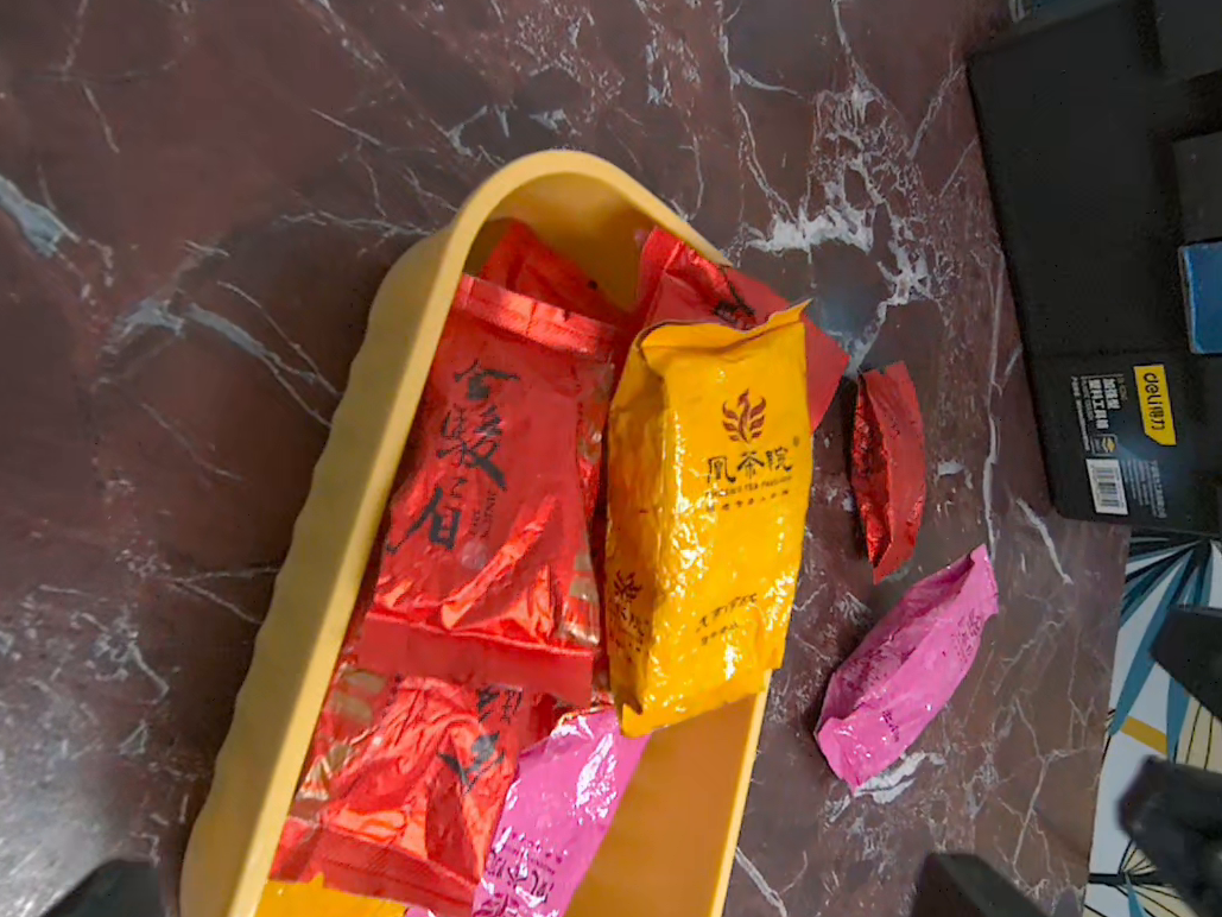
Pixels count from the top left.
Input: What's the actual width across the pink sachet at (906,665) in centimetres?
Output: 5.2cm.
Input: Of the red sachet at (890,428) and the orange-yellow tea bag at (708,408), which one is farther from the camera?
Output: The red sachet.
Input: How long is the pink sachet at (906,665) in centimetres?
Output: 13.8cm.
